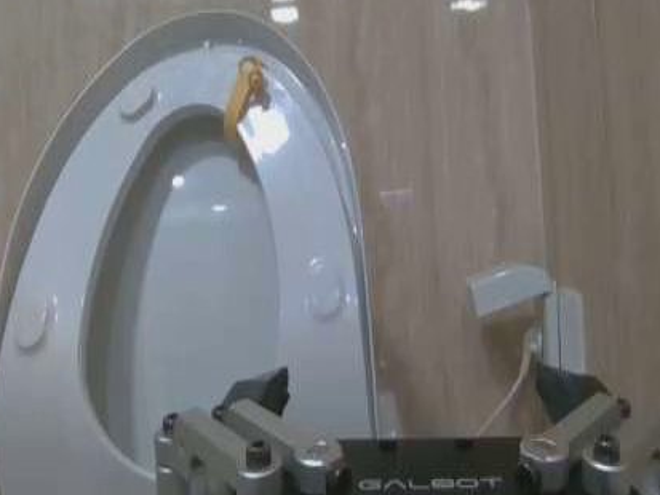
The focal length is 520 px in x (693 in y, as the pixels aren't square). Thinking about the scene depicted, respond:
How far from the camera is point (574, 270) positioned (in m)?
0.746

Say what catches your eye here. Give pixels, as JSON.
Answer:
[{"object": "raised lid", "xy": [334, 249]}]

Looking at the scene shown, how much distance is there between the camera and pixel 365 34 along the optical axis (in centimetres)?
84.5

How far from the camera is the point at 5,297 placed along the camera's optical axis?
1.854 ft

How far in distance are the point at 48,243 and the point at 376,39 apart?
518 millimetres

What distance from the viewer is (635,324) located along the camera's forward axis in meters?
0.624

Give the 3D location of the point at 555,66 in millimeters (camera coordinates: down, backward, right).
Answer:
(-219, -790, 361)

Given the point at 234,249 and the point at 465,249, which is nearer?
the point at 234,249

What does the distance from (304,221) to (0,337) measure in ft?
1.026

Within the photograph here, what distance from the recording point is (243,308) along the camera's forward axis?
567mm

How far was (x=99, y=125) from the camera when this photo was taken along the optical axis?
614mm

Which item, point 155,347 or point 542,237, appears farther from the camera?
point 542,237

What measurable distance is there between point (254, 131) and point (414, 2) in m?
0.401

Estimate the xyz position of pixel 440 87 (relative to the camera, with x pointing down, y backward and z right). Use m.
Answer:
(-0.195, -0.819, 0.178)

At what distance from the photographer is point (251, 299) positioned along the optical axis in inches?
22.33

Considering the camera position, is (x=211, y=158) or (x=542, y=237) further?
(x=542, y=237)

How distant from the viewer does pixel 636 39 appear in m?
0.581

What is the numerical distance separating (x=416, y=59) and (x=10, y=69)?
675mm
